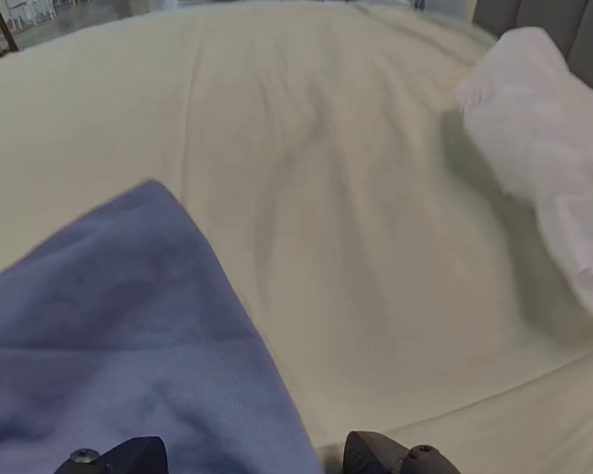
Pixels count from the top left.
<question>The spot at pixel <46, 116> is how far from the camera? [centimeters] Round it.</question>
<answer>25</answer>
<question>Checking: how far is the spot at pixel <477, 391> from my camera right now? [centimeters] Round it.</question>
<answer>12</answer>
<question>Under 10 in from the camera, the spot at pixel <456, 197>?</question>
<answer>yes</answer>
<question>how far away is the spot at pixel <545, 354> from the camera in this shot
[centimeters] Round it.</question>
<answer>13</answer>
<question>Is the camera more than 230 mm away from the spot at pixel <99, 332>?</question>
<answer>no</answer>
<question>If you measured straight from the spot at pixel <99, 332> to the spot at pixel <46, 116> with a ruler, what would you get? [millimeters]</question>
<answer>236</answer>
